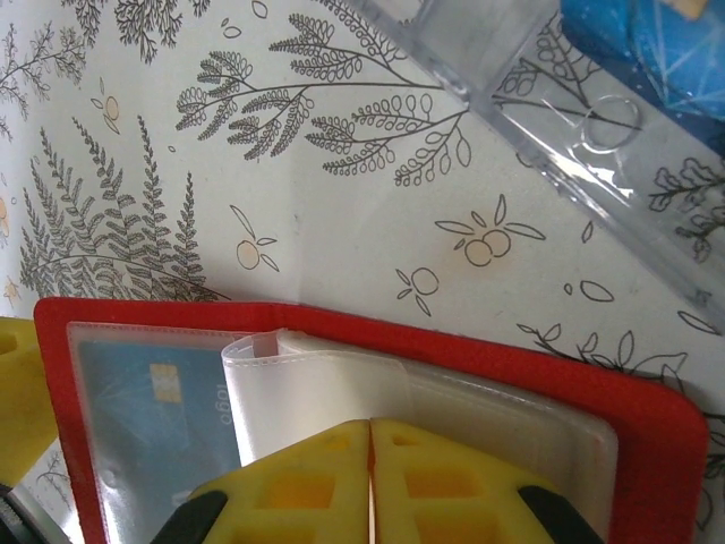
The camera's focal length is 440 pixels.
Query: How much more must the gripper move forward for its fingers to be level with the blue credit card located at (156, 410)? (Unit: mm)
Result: 26 mm
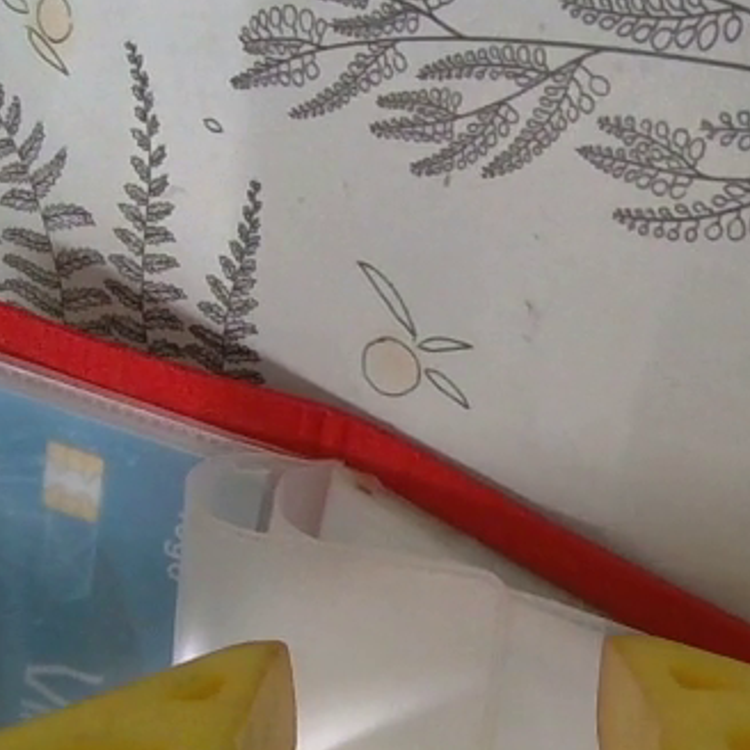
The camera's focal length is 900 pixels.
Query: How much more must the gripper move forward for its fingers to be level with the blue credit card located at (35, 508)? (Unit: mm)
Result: 38 mm
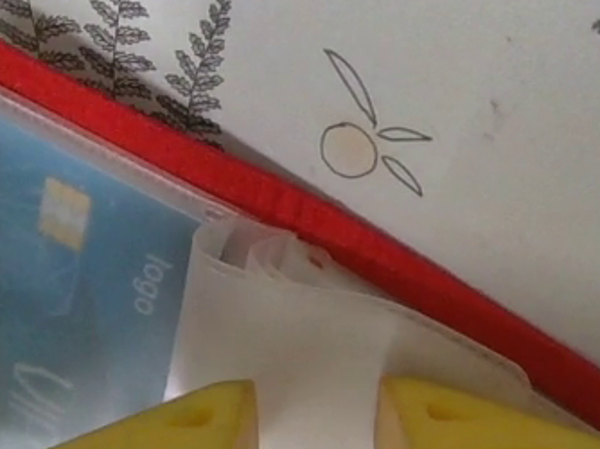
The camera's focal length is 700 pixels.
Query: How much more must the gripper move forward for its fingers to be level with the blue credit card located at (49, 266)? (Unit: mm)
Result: 27 mm
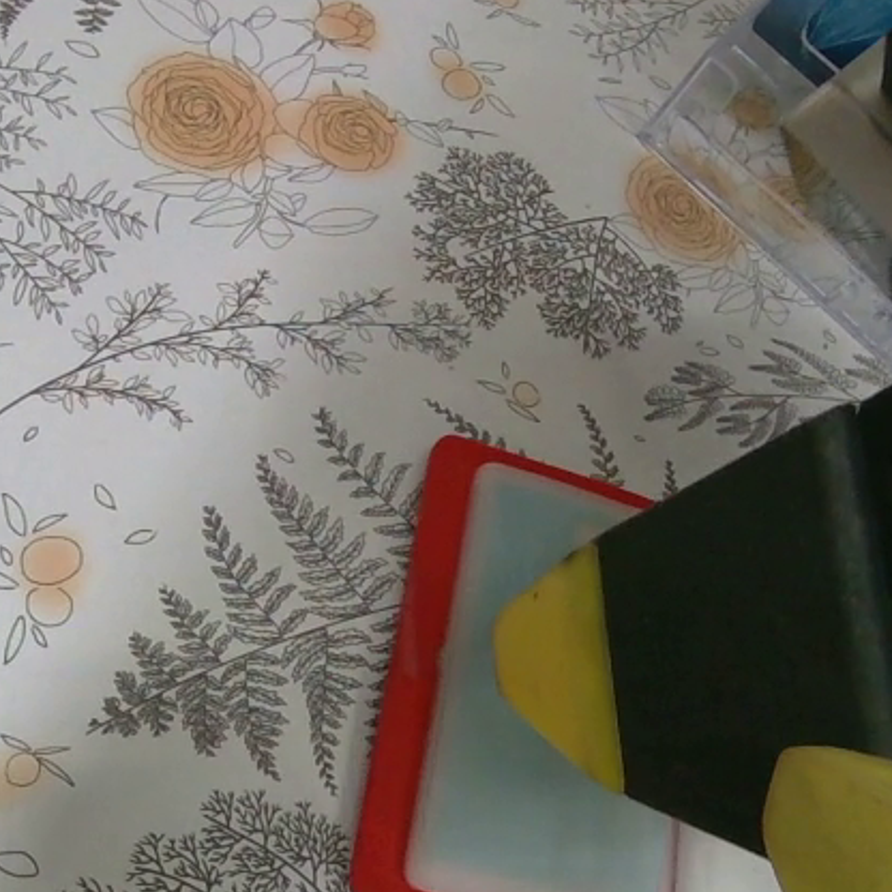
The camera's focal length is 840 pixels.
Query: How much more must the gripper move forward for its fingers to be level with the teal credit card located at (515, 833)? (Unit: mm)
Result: 59 mm
